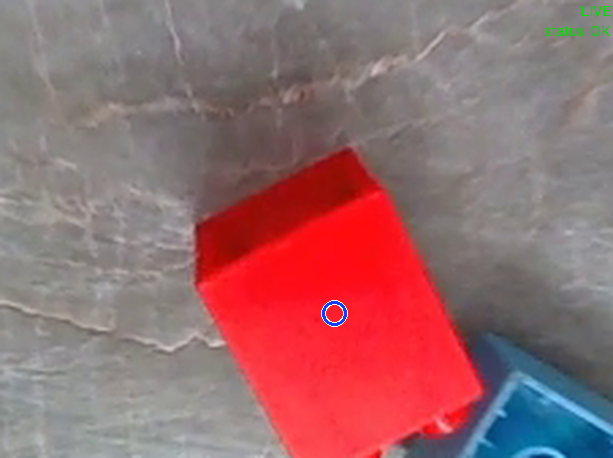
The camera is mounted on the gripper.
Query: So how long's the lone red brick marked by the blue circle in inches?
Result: 1.8
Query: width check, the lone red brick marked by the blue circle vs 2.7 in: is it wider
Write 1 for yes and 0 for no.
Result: 0
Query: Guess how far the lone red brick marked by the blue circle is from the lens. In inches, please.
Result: 6.4
